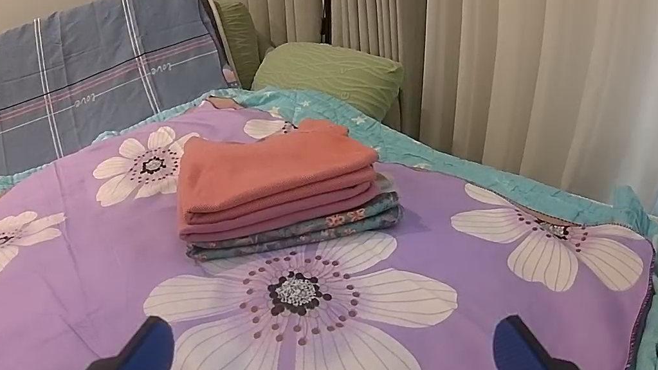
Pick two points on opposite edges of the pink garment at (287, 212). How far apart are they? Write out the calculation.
Physical size ≈ 18.5 cm
Opposite edges: (179, 231), (370, 199)
Size in pixels = √((370 − 179)² + (231 − 199)²) = 194 px
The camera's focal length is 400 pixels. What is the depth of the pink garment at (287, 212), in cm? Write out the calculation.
Distance = focal length × physical size / size in pixels = 400 × 18.5 / 194 = 38.1 cm
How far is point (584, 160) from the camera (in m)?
0.701
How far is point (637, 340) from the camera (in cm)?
23.7
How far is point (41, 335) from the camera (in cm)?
28.0
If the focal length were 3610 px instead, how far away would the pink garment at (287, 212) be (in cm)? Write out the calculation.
Distance = focal length × physical size / size in pixels = 3610 × 18.5 / 194 = 344.3 cm
